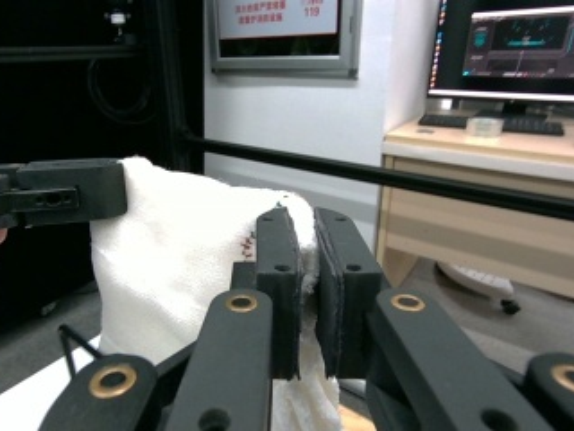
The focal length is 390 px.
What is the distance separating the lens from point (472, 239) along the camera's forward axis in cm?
129.2

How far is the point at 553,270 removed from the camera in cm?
118.7

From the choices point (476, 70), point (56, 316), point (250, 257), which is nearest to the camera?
point (250, 257)

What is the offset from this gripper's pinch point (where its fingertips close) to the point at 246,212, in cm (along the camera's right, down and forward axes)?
(-1.7, -0.7, 2.6)

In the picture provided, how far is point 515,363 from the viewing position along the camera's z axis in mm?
1366

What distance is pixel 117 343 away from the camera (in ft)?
0.611

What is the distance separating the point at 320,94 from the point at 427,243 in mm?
638

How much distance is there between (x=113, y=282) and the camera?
174 mm

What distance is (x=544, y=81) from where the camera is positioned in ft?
4.433

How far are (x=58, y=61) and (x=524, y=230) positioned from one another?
5.035 ft

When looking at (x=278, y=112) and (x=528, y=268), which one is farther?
(x=278, y=112)

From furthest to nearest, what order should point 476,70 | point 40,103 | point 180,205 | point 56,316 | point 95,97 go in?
point 56,316
point 476,70
point 95,97
point 40,103
point 180,205

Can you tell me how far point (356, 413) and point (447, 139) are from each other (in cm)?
97.3

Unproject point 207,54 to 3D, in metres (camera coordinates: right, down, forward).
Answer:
(-0.321, -0.643, 1.543)

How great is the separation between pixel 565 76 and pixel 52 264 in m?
2.001

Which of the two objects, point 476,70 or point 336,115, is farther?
point 476,70

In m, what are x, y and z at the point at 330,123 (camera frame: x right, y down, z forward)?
(0.151, -0.322, 1.368)

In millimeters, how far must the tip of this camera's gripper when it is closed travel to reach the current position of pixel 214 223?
50

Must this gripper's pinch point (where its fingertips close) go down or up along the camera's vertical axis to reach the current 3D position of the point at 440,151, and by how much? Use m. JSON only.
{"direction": "up", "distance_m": 0.199}

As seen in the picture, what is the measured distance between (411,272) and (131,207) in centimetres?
187.2

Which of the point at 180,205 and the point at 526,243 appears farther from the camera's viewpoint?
the point at 526,243

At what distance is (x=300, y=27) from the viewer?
1306 mm

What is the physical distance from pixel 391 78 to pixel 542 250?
0.687m

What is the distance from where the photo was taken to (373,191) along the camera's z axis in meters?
1.392

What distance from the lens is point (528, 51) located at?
134.7 centimetres

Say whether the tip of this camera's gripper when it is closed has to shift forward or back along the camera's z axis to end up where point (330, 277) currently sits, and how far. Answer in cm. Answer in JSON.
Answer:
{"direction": "back", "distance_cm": 3.1}

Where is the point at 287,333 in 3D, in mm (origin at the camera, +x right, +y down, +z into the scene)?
(0, 24, 80)
